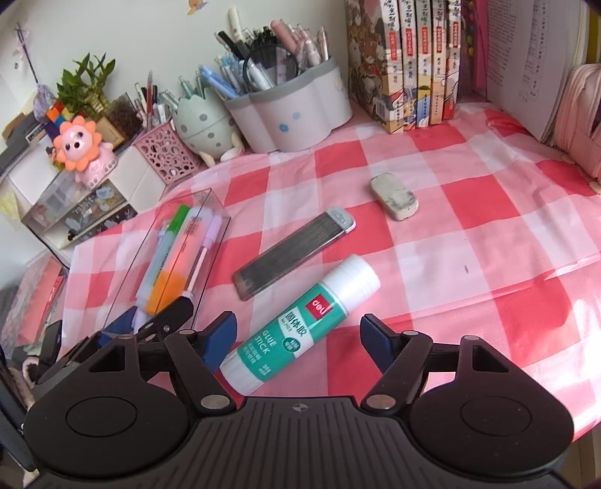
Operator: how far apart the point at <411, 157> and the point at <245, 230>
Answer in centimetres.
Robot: Roughly 17.9 centimetres in a straight line.
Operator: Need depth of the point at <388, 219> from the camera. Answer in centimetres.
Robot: It's roughly 21.4 centimetres from the lens.
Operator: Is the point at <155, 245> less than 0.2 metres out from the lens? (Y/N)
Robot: N
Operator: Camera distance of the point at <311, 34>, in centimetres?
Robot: Around 31.3 centimetres.
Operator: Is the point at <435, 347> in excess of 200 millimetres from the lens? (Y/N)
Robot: N
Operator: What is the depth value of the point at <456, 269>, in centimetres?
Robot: Maybe 16.6 centimetres.
